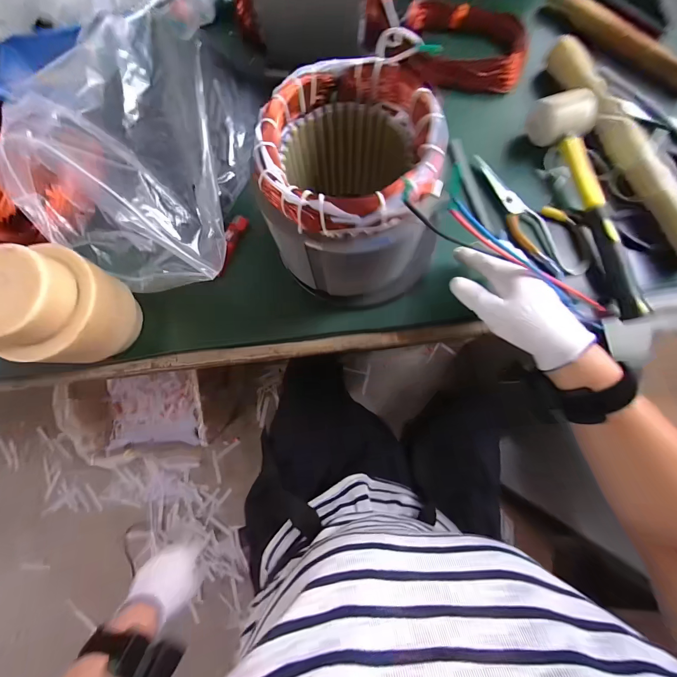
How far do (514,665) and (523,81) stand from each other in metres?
0.625

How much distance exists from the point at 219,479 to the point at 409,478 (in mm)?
897

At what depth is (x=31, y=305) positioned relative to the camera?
0.264 metres

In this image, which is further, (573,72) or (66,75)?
(573,72)

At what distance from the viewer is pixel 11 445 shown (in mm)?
1199

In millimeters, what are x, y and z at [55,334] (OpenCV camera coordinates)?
(-262, -4, 285)

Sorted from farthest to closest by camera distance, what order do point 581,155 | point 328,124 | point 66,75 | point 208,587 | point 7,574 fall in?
point 7,574 > point 208,587 > point 581,155 > point 66,75 > point 328,124

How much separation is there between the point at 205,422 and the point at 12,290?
0.713 m

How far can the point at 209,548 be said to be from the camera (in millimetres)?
1078

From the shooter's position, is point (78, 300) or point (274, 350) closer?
point (78, 300)

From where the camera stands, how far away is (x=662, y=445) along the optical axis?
0.811 ft

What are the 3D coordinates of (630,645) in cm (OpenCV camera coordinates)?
(17.5, 18.5, 18.5)

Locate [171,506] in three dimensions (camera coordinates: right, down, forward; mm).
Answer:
(-608, 612, 1122)

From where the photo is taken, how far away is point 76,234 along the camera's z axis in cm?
37.8

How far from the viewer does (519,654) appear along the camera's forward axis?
178 mm

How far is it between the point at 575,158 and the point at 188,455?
4.256 ft

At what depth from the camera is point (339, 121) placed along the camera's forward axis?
0.884 ft

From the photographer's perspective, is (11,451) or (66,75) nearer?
(66,75)

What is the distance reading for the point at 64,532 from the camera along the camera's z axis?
1.147m

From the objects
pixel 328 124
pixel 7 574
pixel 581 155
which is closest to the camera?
pixel 328 124

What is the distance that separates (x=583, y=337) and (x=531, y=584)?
7.49 inches

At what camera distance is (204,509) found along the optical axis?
1112 millimetres

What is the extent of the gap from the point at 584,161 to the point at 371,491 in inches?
19.57
